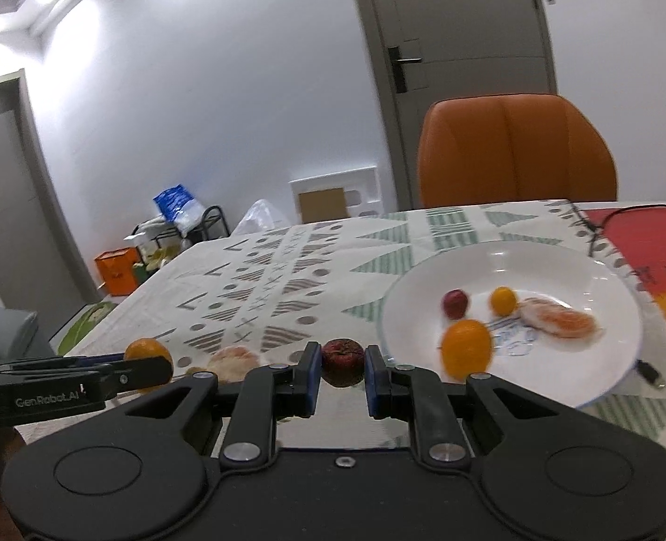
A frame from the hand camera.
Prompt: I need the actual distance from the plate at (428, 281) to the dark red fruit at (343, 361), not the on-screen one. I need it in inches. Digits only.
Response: 7.6

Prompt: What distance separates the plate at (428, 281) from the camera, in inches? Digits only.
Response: 12.0

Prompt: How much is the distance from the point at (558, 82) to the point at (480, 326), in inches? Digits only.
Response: 65.7

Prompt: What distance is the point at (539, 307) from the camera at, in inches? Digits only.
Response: 9.4

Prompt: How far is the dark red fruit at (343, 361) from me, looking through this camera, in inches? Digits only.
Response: 5.1

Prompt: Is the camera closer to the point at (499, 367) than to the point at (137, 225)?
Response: yep

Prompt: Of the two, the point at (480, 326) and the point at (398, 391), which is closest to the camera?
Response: point at (398, 391)

